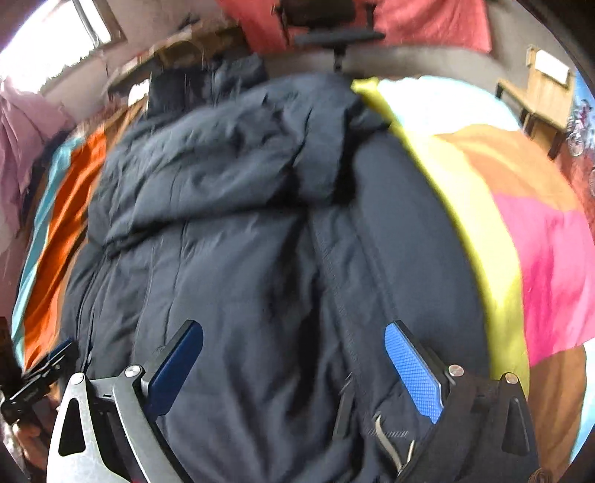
[request] Could you estimate how far the surface at (126,263) is from the camera, in mm? No need to be exact.
[reply] 234 mm
[request] distance from camera to the surface at (389,89), in mm? No need to be exact.
[reply] 322 mm
[request] Does the camera see the surface at (251,172) from a shorter distance than the surface at (388,185)? (Y/N)
[reply] N
[request] How far is the surface at (385,391) from where the picture was taken, in mm? No need to be exact.
[reply] 115 mm
[request] Guess how far the surface at (418,164) is from the lens. Answer in mm. No need to be exact.
[reply] 196 mm
[request] In this picture, how far from the camera is the surface at (293,154), in mm? No need to be exact.
[reply] 205 mm
